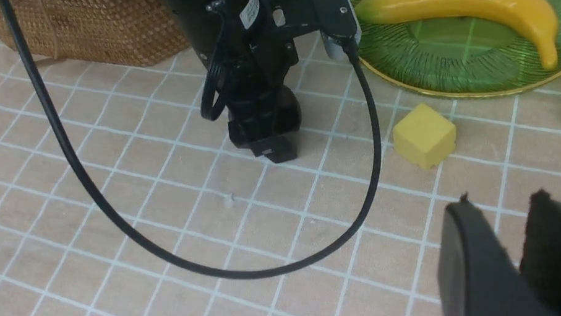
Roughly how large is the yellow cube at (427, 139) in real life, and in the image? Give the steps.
Actual size ≈ 4.8 cm
Edge pixels: (401, 120), (448, 155)
Apparent size = sqrt((448 - 401)^2 + (155 - 120)^2) = 59 px
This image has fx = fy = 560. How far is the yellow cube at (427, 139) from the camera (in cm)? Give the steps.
Distance = focal length * actual size / apparent size = 560 * 4.8 / 59 = 45.6 cm
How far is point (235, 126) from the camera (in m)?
0.429
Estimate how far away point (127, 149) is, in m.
0.540
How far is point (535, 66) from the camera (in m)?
0.491
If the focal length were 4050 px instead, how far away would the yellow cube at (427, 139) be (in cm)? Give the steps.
Distance = focal length * actual size / apparent size = 4050 * 4.8 / 59 = 329.5 cm
